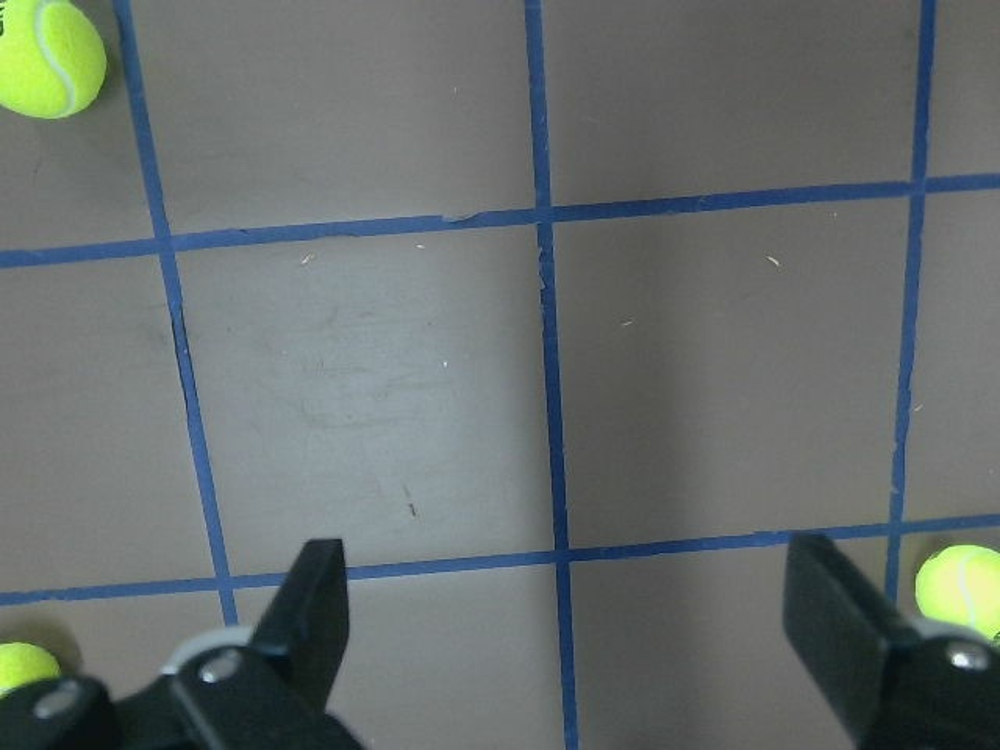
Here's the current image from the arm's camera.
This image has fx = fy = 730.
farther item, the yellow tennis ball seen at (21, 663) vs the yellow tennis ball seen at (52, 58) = yellow tennis ball seen at (21, 663)
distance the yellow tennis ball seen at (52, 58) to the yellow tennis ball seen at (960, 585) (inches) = 24.7
